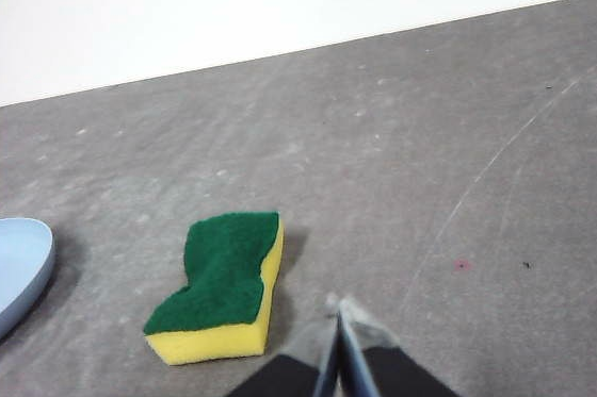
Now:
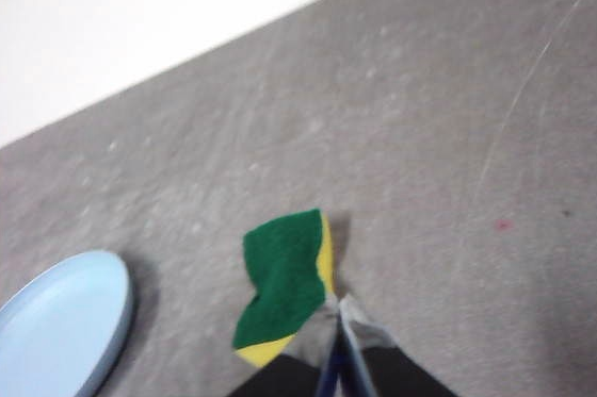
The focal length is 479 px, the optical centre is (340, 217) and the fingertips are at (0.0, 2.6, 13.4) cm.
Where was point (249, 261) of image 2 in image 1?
[189, 250]
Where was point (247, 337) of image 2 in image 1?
[163, 324]
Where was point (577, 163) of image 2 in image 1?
[544, 222]
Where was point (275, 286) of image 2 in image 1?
[210, 277]
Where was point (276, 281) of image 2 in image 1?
[213, 272]
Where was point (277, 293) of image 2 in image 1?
[211, 283]
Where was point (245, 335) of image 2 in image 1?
[161, 321]
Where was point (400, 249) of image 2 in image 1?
[352, 271]
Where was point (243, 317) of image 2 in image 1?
[165, 303]
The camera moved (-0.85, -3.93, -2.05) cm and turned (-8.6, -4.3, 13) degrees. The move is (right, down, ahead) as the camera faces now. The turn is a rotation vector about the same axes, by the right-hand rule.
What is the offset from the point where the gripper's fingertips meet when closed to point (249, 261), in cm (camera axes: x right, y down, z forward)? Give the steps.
Same point in image 1: (189, 250)
Lens distortion: small
Corrected for the turn = (189, 250) rotated by (8.6, 4.3, -13) degrees = (231, 207)
Disparity in y = 207 − 261 = -54 px
Pixels from centre = 207 − 217 = -10 px
Depth = (focal length × move down − pixels from centre × move ahead) / disparity = (479 × (-3.93) − (-10) × (-2.05)) / (-54) = (-1882.47 − 20.5) / (-54) = -1902.97 / (-54) = 35.2 cm
Right of the camera = (x − centre x) × depth / focal length = (249 − 340) × 35.2 / 479 = -6.7 cm
Down from the camera = (y − centre y) × depth / focal length = (261 − 217) × 35.2 / 479 = 3.2 cm
Offset = (right, down, depth) − fingertips = (-6.7, 3.2, 35.2) − (0.0, 2.6, 13.4) = (-6.7, 0.6, 21.8) cm
Between the fingers? no
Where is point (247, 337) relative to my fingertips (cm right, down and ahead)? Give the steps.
Same point in image 1: (163, 324)
Lens distortion: small
Corrected for the turn = (163, 324) rotated by (8.6, 4.3, -13) degrees = (226, 280)
Disparity in y = 280 − 337 = -57 px
Pixels from centre = 280 − 217 = 63 px
Depth = (focal length × move down − pixels from centre × move ahead) / disparity = (479 × (-3.93) − 63 × (-2.05)) / (-57) = (-1882.47 − (-129.15)) / (-57) = -1753.32 / (-57) = 30.8 cm
Right of the camera = (x − centre x) × depth / focal length = (247 − 340) × 30.8 / 479 = -6.0 cm
Down from the camera = (y − centre y) × depth / focal length = (337 − 217) × 30.8 / 479 = 7.7 cm
Offset = (right, down, depth) − fingertips = (-6.0, 7.7, 30.8) − (0.0, 2.6, 13.4) = (-6.0, 5.1, 17.4) cm
Between the fingers? no
